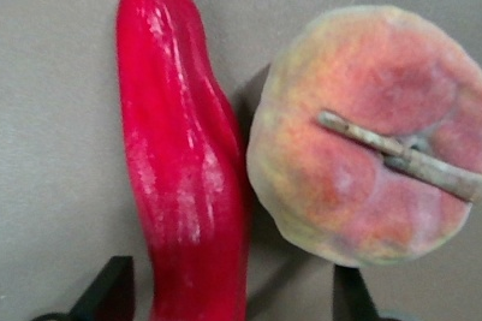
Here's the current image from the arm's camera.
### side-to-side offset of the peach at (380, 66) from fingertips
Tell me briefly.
Around 1.6 inches right.

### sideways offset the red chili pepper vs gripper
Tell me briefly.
Best guess: 0.5 inches left.

